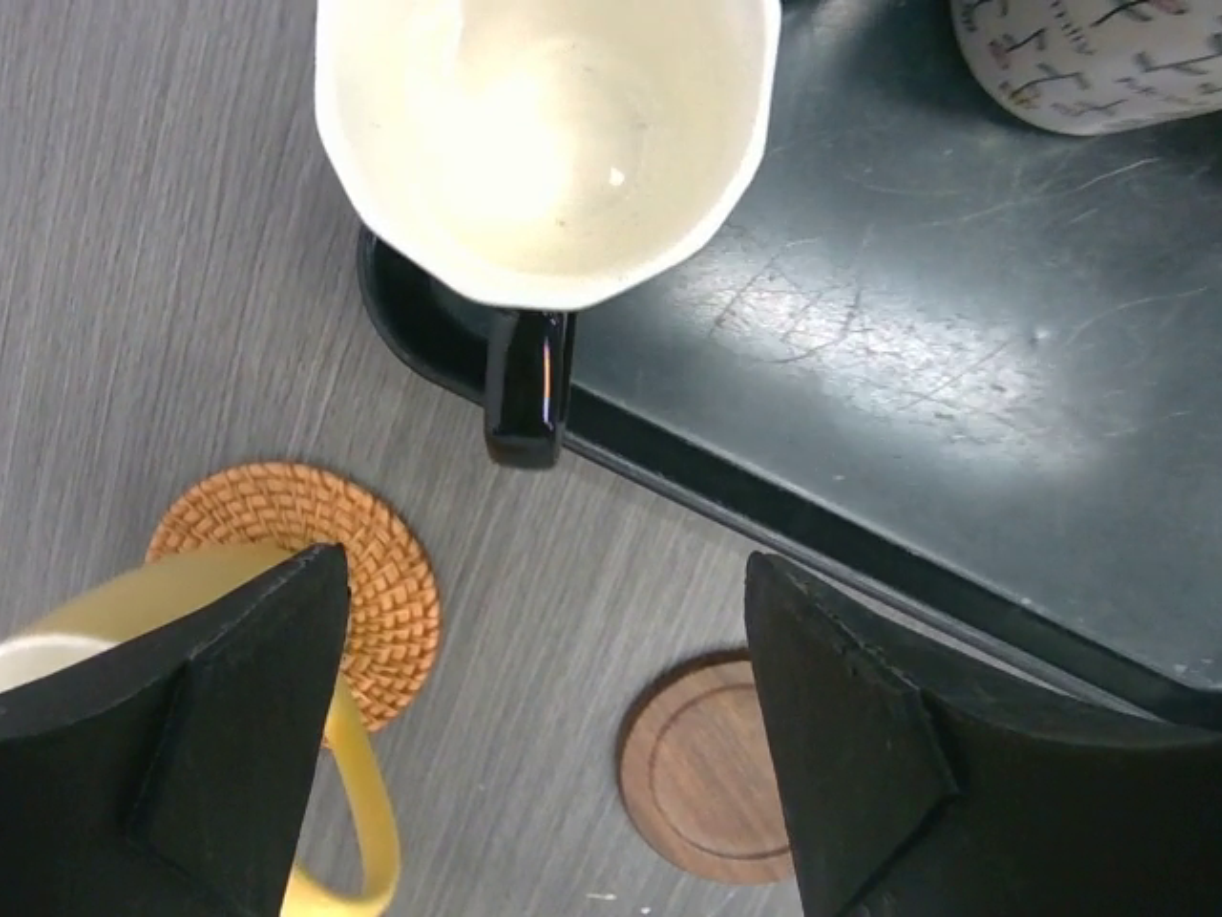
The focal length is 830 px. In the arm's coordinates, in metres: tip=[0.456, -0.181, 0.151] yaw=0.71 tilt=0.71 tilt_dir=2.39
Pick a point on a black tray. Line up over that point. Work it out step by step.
Black tray: pixel (993, 367)
Going straight down, the gripper lands at: (581, 462)
Gap right in the picture ≈ 0.128 m
Gap up in the picture ≈ 0.028 m
Picture right, in the arm's axes = (cos(yaw), sin(yaw)) = (cos(0.71), sin(0.71)) = (0.758, 0.652)
Picture up, in the arm's axes = (-sin(yaw), cos(yaw)) = (-0.652, 0.758)
Move = gap right × picture right + gap up × picture up = 0.128 × (0.758, 0.652) + 0.028 × (-0.652, 0.758) = (0.079, 0.105) m
Target = tip + move = (0.456, -0.181) + (0.079, 0.105) = (0.535, -0.076) m
Distance to move = √(0.079² + 0.105²) = 0.131 m
Already lined up (within 0.02 m)? 0.131 ≥ 0.02, so no
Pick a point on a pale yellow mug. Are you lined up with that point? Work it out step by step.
Pale yellow mug: pixel (178, 583)
Going straight down, the gripper lands at: (581, 462)
Gap right in the picture ≈ -0.107 m
Gap up in the picture ≈ -0.027 m
Picture right, in the arm's axes = (cos(yaw), sin(yaw)) = (cos(0.71), sin(0.71)) = (0.758, 0.652)
Picture up, in the arm's axes = (-sin(yaw), cos(yaw)) = (-0.652, 0.758)
Move = gap right × picture right + gap up × picture up = -0.107 × (0.758, 0.652) + (-0.027) × (-0.652, 0.758) = (-0.064, -0.090) m
Target = tip + move = (0.456, -0.181) + (-0.064, -0.090) = (0.392, -0.271) m
Distance to move = √((-0.064)² + (-0.090)²) = 0.110 m
Lined up (within 0.02 m)? 0.110 ≥ 0.02, so no
